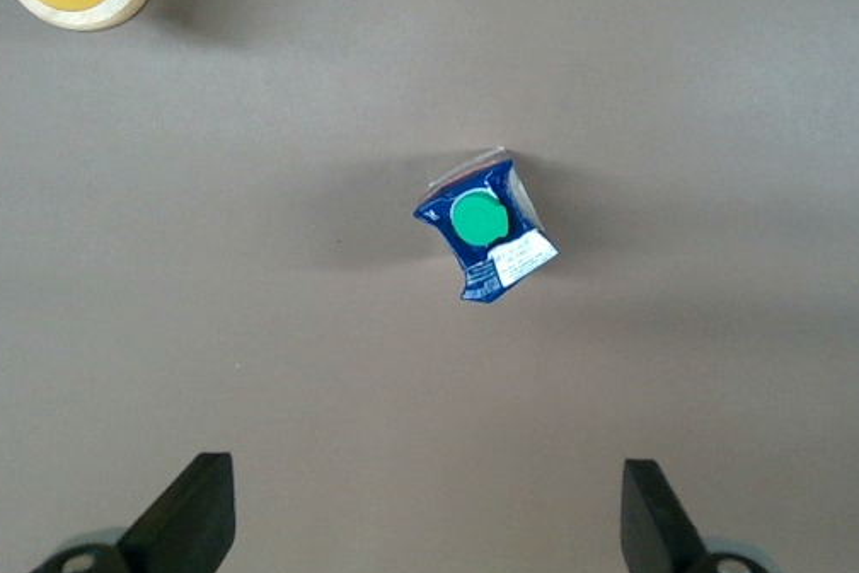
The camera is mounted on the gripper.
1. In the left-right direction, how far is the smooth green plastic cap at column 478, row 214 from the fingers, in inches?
right by 0.6 in
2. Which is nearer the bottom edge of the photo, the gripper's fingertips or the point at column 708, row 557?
the point at column 708, row 557
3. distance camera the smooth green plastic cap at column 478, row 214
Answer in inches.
15.5 in
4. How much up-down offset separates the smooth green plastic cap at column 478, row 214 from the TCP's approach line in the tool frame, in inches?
up by 2.4 in
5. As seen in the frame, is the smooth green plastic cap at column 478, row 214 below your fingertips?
no
